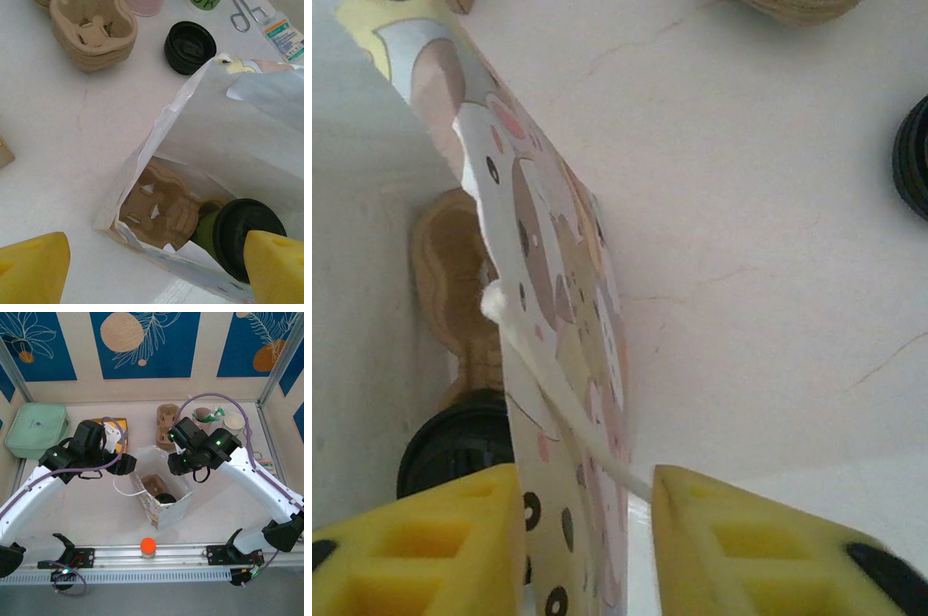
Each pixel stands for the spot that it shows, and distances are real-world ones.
### What's the spatial distance between pixel (865, 401) and pixel (644, 267)?
Pixel (865, 401) and pixel (644, 267) sit about 0.165 meters from each other.

### Is the separation between pixel (644, 267) and the camera under 0.2 meters? True or false?
False

### Are the camera and pixel (663, 556) separated by more than 0.2 meters? True or false?
False

### For this image, determine the depth of pixel (829, 399).
Pixel (829, 399) sits 0.334 meters from the camera.

